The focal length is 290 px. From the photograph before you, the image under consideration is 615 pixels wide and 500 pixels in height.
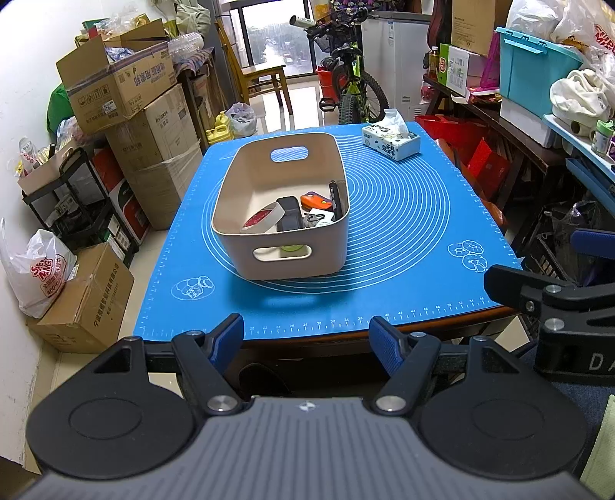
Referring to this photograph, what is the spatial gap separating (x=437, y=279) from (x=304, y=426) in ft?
1.388

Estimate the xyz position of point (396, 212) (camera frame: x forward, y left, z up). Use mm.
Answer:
(541, -171, 77)

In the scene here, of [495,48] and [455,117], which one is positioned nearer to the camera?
[495,48]

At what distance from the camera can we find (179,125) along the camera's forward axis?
1154mm

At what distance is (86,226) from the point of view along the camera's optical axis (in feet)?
3.136

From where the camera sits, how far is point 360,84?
1.148m

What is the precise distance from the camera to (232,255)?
16.13 inches

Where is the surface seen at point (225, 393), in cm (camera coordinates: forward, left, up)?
(6.1, 2.0, -3.4)

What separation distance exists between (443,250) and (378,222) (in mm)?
133

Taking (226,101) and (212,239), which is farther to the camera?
(226,101)

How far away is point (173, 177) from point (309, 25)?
1116 mm

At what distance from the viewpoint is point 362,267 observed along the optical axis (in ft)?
1.505

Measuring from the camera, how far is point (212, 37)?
5.186 ft

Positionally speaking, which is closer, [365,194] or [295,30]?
[365,194]

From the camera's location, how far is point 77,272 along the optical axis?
878 mm

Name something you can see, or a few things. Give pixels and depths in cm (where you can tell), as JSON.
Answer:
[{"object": "black case", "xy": [289, 217], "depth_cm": 49.2}, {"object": "tape roll", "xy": [263, 220]}, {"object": "beige bin", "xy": [285, 262], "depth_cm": 41.3}, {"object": "blue mat", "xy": [404, 231], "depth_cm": 50.4}]

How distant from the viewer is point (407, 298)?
1.337 ft

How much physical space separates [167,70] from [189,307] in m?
1.171
